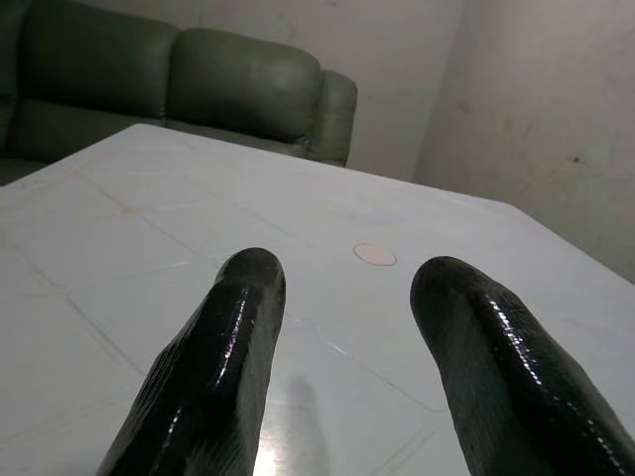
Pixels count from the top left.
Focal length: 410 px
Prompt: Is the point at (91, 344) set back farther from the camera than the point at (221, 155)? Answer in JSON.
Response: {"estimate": false}

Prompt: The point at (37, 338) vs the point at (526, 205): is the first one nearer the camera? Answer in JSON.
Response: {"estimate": true}

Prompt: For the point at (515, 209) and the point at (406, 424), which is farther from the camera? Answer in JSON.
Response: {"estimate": "point at (515, 209)"}

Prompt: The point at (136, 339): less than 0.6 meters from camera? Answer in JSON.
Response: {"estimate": true}

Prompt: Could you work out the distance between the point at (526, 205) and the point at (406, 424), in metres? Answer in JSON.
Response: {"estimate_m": 0.89}

